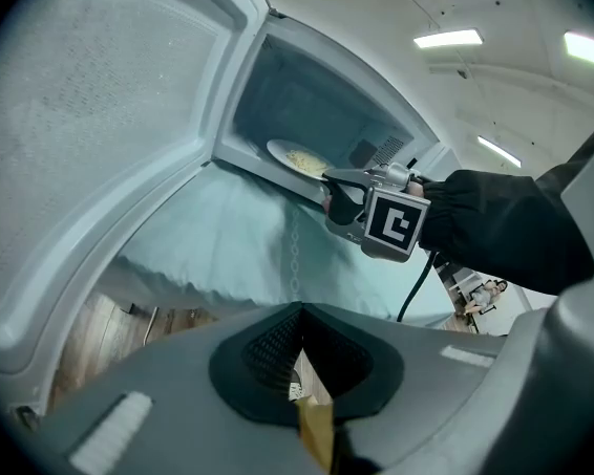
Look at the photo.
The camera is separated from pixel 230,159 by 24.0cm.
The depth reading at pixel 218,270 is 15.1cm.
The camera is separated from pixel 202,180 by 21.1cm.
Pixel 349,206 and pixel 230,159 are 20.9cm apart.
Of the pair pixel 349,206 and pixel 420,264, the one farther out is pixel 420,264.
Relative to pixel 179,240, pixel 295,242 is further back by 8.6cm.
